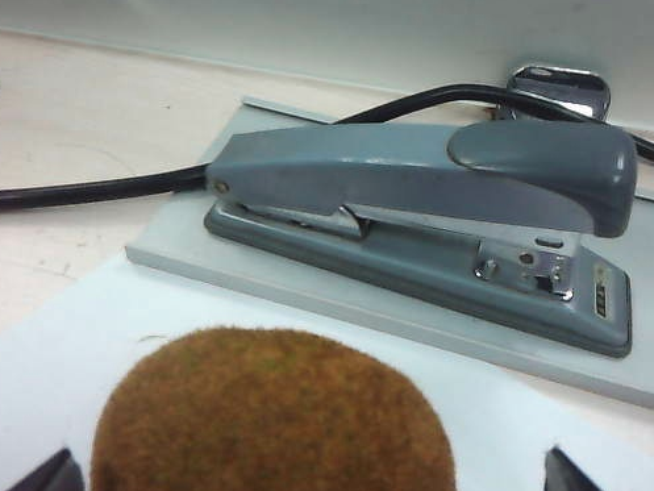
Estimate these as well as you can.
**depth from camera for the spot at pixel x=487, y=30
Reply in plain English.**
Seen from the camera, the spot at pixel x=487, y=30 lies at a depth of 23.3 cm.

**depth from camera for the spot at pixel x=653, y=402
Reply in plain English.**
Seen from the camera, the spot at pixel x=653, y=402 lies at a depth of 16.3 cm.

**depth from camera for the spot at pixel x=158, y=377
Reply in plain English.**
Seen from the camera, the spot at pixel x=158, y=377 lies at a depth of 11.4 cm.

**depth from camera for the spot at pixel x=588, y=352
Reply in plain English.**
Seen from the camera, the spot at pixel x=588, y=352 lies at a depth of 17.1 cm.

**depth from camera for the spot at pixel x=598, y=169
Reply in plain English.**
Seen from the camera, the spot at pixel x=598, y=169 lies at a depth of 14.1 cm.

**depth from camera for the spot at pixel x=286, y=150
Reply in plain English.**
Seen from the camera, the spot at pixel x=286, y=150 lies at a depth of 17.5 cm.

